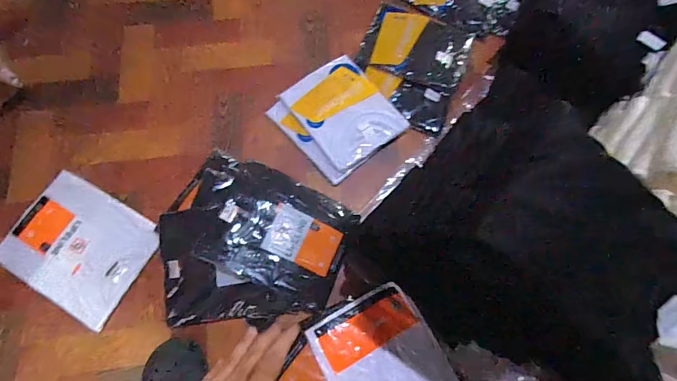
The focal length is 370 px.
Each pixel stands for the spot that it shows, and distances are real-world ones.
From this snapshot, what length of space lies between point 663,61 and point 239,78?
2.920ft

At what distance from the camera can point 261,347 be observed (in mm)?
344

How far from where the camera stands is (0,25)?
867 millimetres

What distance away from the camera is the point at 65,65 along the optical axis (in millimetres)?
857

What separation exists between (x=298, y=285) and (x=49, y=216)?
52.7cm

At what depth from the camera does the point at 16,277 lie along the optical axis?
70.0 cm

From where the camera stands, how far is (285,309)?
0.676 metres

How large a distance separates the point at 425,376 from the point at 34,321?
74.6 centimetres

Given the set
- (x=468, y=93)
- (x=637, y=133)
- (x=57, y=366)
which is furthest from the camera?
(x=468, y=93)

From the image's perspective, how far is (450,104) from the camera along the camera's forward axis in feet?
2.773

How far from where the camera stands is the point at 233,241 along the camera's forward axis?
680 millimetres

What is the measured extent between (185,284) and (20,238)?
0.338 metres

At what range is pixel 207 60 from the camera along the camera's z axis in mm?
872

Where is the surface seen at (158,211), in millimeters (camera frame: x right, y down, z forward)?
(-380, 44, 775)

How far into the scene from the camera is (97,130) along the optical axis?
81.6cm

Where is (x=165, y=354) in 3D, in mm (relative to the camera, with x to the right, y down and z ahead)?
(-324, 306, 685)

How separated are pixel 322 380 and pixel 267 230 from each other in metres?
0.296

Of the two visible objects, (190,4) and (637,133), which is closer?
(637,133)

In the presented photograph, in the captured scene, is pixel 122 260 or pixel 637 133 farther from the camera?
pixel 122 260

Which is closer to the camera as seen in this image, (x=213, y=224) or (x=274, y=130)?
(x=213, y=224)

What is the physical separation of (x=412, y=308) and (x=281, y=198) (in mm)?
332

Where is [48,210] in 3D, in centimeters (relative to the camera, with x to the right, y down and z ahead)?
(-59.0, 4.1, 74.5)

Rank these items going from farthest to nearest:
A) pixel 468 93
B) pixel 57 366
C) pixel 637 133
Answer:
pixel 468 93 > pixel 57 366 > pixel 637 133
